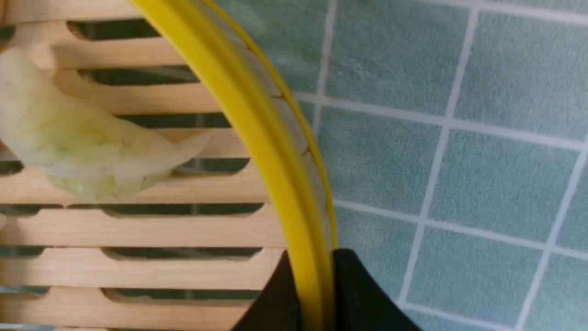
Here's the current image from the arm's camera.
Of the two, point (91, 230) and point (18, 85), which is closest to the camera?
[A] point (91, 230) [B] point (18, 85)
B
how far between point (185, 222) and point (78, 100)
2 inches
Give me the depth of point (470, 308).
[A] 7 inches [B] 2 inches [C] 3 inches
A
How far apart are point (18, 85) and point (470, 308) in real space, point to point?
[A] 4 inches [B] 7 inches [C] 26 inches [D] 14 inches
B
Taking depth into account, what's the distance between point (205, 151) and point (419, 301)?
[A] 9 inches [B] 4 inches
B
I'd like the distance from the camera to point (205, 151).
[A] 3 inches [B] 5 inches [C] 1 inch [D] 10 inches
B
